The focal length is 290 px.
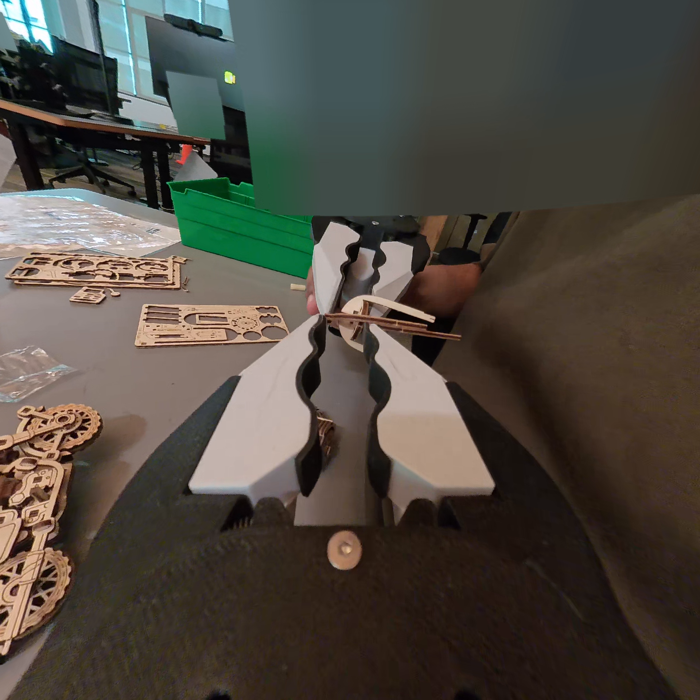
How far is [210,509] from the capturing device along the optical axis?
2.35 inches

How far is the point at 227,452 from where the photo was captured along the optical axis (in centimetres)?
7.1

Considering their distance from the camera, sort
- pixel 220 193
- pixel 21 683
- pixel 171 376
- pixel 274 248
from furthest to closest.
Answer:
pixel 220 193
pixel 274 248
pixel 171 376
pixel 21 683

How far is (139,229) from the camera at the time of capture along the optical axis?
561mm

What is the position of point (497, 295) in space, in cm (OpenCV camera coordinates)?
(12.1, -4.5, 24.2)

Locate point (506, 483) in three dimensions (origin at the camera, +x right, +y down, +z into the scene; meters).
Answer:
(0.035, 0.030, 0.065)

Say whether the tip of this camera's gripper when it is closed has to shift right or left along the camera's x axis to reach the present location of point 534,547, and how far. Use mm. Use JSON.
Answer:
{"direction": "right", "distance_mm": 34}

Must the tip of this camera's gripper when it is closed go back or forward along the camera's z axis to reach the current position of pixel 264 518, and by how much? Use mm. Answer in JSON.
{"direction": "back", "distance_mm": 95}

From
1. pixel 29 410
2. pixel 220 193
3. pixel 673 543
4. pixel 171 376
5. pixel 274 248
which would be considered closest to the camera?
pixel 673 543

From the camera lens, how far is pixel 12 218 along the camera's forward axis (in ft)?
1.558

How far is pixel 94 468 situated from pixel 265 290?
1.086 feet

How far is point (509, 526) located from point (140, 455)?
0.245 m

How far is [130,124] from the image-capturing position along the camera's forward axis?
212.1cm

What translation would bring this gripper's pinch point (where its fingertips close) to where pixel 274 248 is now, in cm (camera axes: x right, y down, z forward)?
(-13.4, -16.7, 37.1)

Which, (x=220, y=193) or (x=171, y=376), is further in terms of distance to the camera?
(x=220, y=193)

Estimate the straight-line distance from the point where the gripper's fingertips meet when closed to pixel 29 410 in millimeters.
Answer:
209

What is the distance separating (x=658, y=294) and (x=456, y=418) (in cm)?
12.7

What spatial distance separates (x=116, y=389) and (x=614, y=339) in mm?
353

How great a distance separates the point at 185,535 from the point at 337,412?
0.790 feet

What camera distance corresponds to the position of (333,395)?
31.4 centimetres

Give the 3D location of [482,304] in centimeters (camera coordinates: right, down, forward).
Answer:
(11.8, -4.0, 26.2)

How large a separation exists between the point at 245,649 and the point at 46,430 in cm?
21.3

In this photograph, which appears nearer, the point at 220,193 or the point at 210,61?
the point at 220,193

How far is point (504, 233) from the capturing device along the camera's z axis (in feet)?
0.900

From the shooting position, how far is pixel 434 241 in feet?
7.394

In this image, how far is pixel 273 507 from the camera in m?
0.059

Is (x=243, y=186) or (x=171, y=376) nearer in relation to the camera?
(x=171, y=376)
